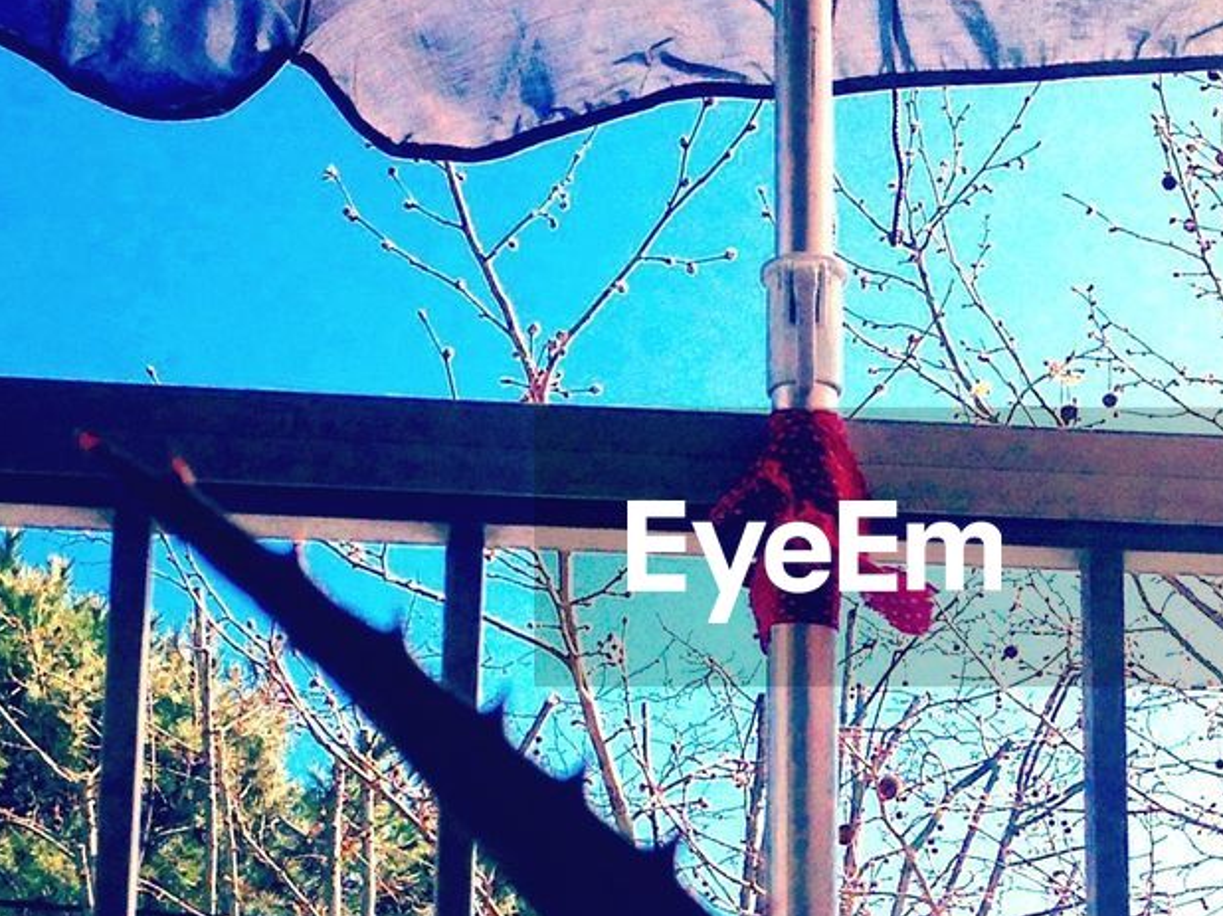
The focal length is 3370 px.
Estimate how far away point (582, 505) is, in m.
2.061
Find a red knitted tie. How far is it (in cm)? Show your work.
Location: (816, 499)
Edges: (772, 410), (834, 620)
Apparent span = √((834 − 772)² + (620 − 410)²) = 219 px
Actual span ≈ 13.2 cm
Depth = focal length × actual span ÷ apparent span = 3370 × 13.2 ÷ 219 = 203.1 cm
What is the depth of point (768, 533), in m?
2.014
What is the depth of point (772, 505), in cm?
201.6
